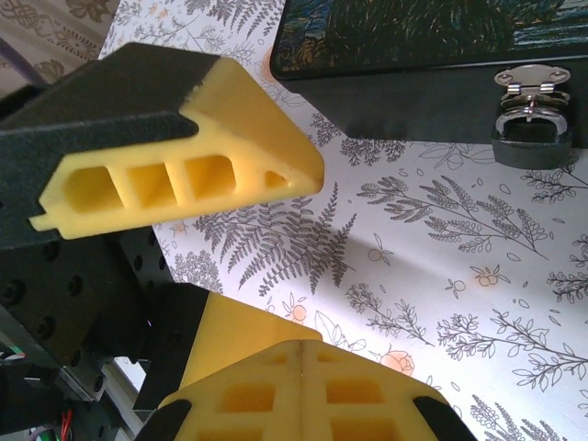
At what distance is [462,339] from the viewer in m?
0.19

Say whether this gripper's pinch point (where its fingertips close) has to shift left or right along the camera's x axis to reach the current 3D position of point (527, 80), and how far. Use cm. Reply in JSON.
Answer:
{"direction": "right", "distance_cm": 8.2}

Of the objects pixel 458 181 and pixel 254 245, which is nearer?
pixel 458 181

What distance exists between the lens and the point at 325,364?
3.00 inches

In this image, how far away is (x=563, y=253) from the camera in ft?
0.57

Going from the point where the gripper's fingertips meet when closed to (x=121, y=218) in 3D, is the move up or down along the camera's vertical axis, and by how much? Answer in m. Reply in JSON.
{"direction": "up", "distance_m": 0.036}

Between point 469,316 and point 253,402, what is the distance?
156 mm

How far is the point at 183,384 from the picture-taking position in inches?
5.51

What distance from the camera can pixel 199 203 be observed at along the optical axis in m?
0.08

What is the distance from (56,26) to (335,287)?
0.59 metres

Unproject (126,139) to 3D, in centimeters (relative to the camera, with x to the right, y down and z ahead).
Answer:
(-3.1, -1.5, 6.5)

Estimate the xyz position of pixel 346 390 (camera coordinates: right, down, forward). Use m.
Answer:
(0.010, 0.035, 0.072)

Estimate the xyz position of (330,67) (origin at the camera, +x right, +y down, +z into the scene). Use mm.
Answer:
(16, -71, 166)

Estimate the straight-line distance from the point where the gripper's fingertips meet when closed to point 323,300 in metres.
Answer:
0.15

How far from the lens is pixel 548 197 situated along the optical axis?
0.18 m

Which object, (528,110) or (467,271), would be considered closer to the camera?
(528,110)

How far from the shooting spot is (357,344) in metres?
0.22

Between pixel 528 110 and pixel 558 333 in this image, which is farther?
pixel 558 333

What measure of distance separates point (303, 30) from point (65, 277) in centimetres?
15.3

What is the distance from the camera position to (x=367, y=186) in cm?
23.8

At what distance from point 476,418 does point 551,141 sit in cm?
13.9

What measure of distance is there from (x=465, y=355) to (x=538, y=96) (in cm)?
13.0

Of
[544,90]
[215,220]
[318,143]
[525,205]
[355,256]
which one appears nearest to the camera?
[544,90]

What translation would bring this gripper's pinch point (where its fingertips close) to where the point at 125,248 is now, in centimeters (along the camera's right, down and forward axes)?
(-6.6, -2.5, 4.2)

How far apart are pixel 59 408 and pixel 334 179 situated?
358 millimetres

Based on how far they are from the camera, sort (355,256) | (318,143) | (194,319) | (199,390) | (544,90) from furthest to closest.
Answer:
1. (318,143)
2. (355,256)
3. (194,319)
4. (544,90)
5. (199,390)

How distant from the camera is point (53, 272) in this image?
10.2 cm
